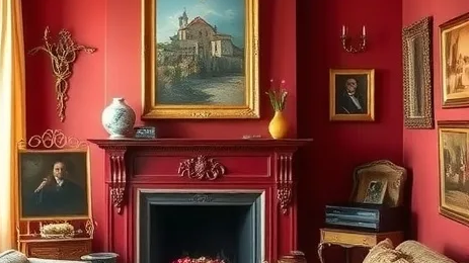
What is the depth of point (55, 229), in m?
7.97
